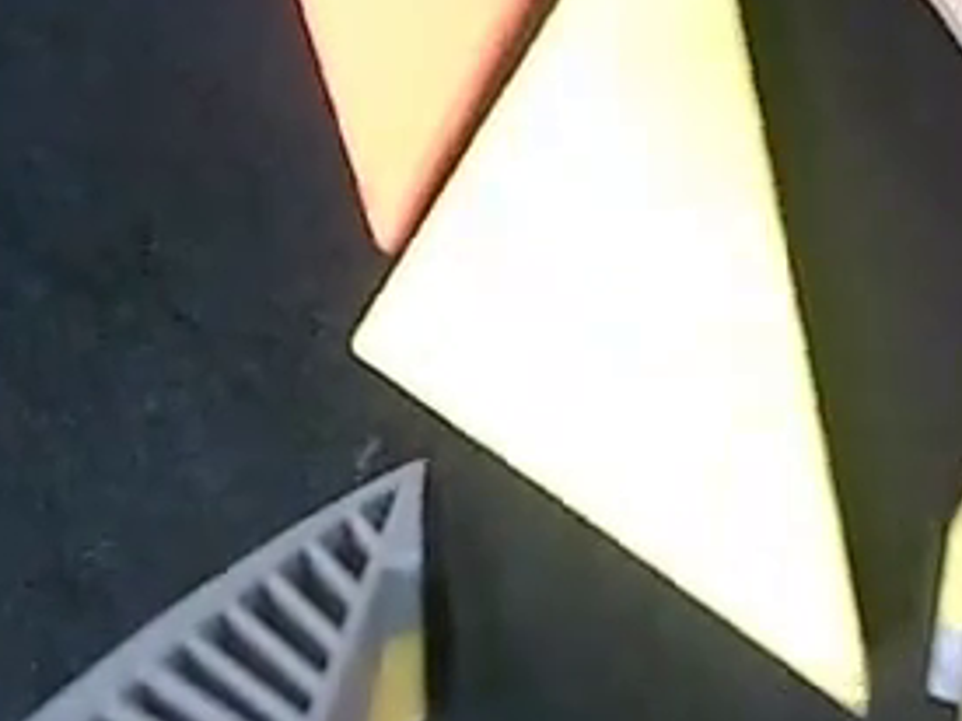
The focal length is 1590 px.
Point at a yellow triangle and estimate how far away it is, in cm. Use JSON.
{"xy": [617, 278], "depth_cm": 16.6}
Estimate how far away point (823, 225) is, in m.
0.169
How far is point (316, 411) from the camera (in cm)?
18.3
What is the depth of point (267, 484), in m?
0.186
